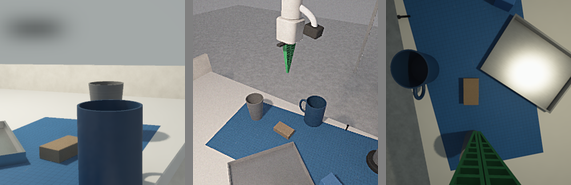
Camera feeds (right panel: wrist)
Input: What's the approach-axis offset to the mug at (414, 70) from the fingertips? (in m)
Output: Approximately 0.291 m.
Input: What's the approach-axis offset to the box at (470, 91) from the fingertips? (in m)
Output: Approximately 0.275 m.
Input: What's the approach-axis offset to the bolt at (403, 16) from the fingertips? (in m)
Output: Approximately 0.283 m.
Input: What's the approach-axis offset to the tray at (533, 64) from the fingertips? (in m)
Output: Approximately 0.293 m.
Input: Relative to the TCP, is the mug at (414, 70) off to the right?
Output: No.
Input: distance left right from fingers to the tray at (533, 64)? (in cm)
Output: Right by 18.1 cm.
